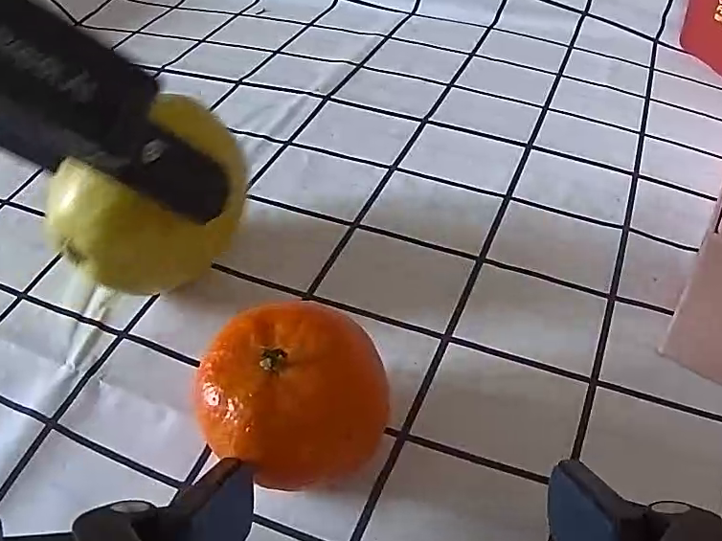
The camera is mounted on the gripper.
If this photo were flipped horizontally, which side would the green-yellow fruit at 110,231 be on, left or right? right
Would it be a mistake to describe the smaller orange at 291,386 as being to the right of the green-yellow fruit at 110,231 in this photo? no
